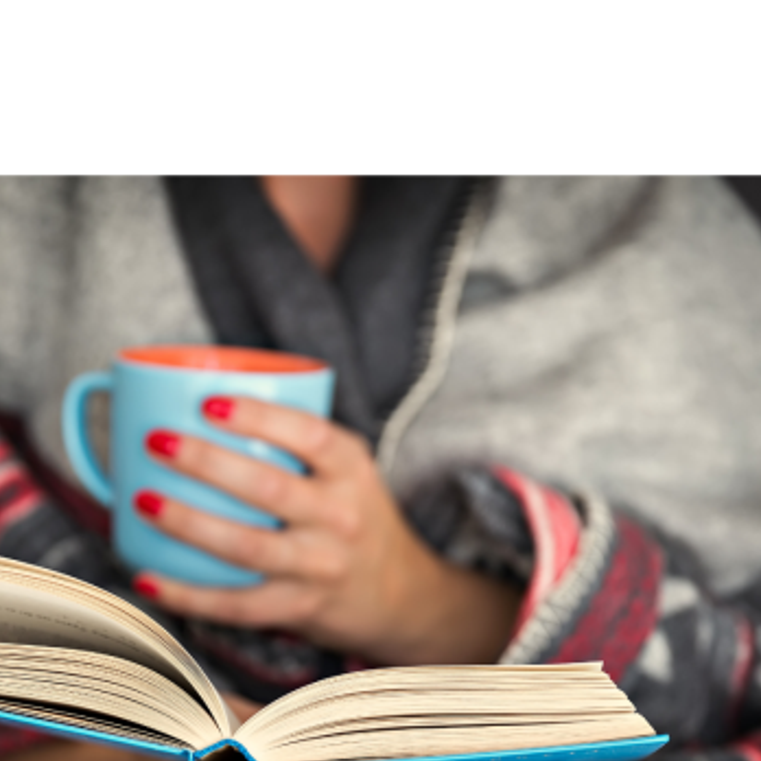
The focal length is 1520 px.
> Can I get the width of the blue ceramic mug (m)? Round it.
About 0.10 metres.
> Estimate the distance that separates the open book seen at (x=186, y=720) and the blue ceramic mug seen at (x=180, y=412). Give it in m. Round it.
About 0.20 metres.
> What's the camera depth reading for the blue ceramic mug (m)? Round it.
About 0.62 metres.
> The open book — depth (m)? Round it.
About 0.45 metres.
